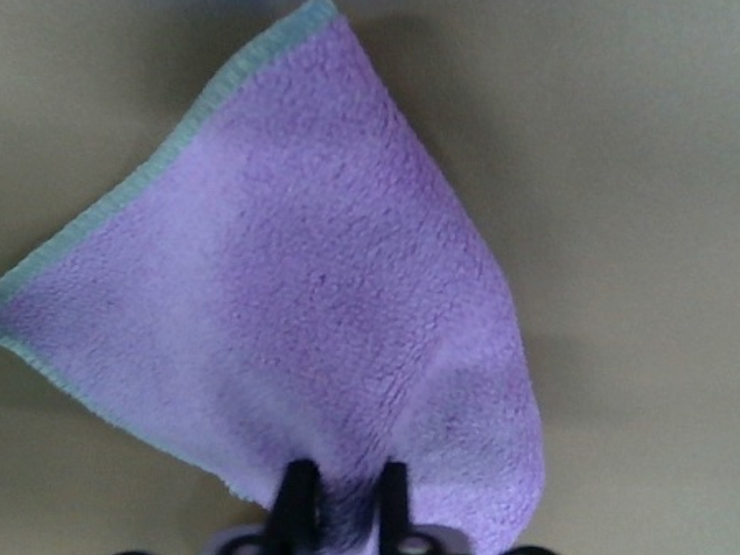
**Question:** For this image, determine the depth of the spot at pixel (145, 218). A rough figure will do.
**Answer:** ~16 centimetres

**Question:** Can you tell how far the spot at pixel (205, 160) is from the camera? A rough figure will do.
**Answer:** ~15 centimetres

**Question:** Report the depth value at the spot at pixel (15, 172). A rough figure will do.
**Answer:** ~16 centimetres

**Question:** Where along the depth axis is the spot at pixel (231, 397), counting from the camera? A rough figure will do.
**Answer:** ~17 centimetres

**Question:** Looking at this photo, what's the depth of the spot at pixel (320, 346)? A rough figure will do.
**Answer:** ~15 centimetres

